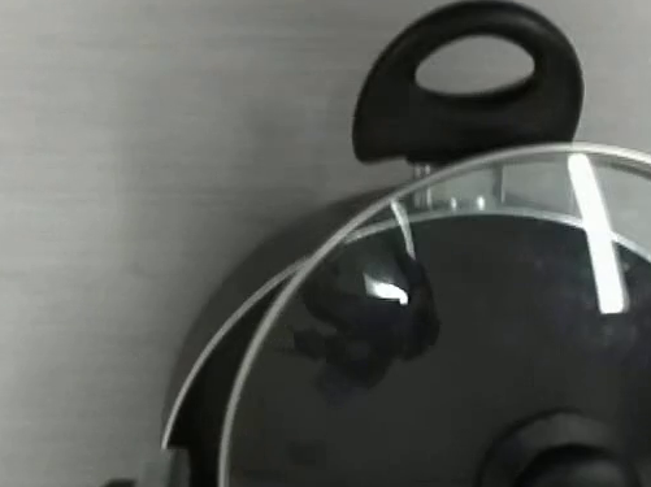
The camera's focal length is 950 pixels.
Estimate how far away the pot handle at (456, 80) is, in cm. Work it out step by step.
True span ≈ 8.5 cm
Edges: (357, 99), (579, 59)
Apparent span = √((579 - 357)² + (99 - 59)²) = 226 px
Depth = focal length × true span / apparent span = 950 × 8.5 / 226 = 35.7 cm
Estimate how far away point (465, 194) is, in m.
0.355
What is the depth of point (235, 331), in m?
0.372
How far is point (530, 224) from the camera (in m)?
0.356
